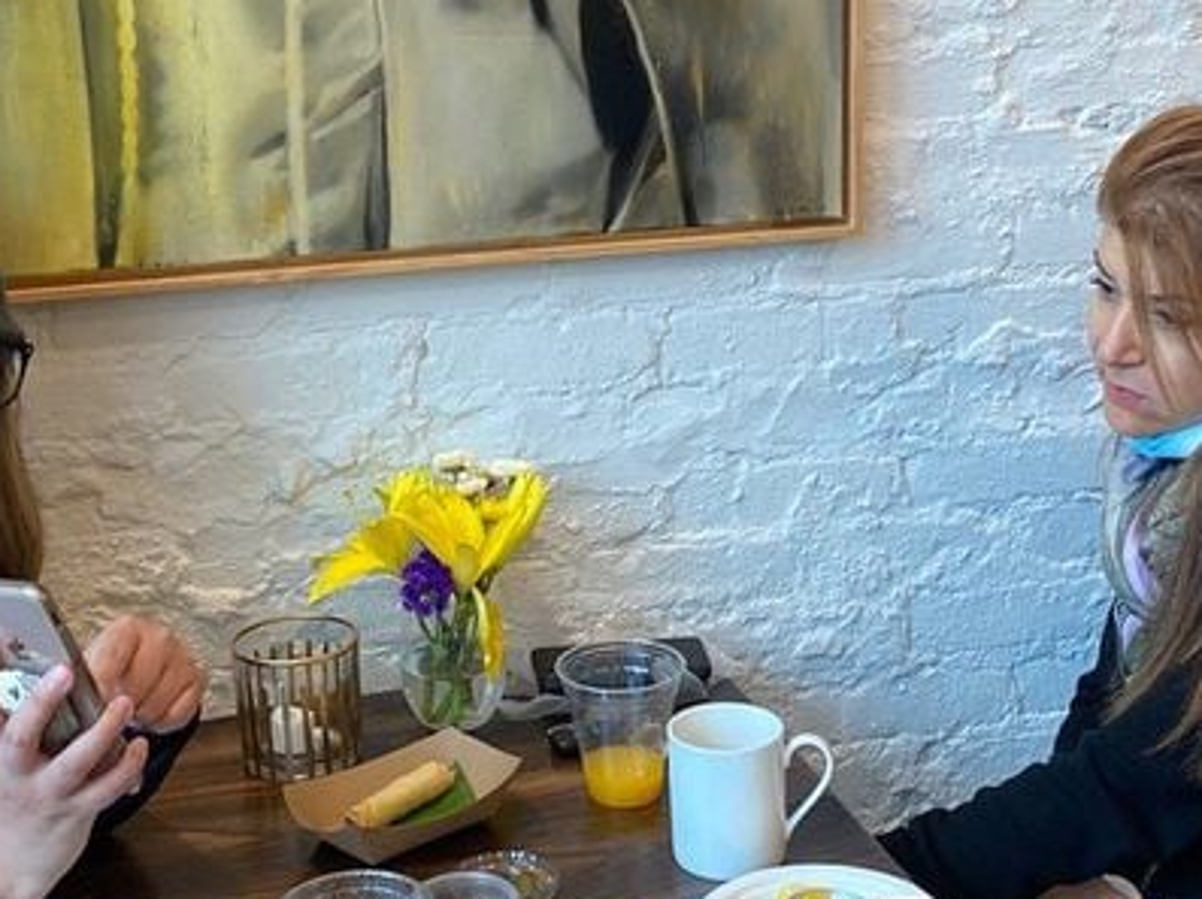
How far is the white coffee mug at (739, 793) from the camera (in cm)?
158.8
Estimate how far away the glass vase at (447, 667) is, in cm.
186.2
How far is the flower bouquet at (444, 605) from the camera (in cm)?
185.7
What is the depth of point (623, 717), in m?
1.730
